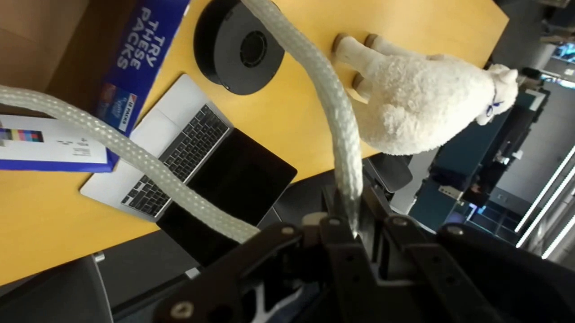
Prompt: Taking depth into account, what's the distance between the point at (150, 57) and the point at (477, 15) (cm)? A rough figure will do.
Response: 200 cm

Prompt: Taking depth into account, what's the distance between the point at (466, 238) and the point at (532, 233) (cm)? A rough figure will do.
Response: 838 cm

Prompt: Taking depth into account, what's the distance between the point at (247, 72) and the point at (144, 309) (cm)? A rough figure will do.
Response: 230 cm

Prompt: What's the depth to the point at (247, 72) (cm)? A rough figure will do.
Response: 69 cm

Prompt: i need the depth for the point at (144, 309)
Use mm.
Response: 2374 mm

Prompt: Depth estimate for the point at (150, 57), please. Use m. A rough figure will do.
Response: 0.37 m

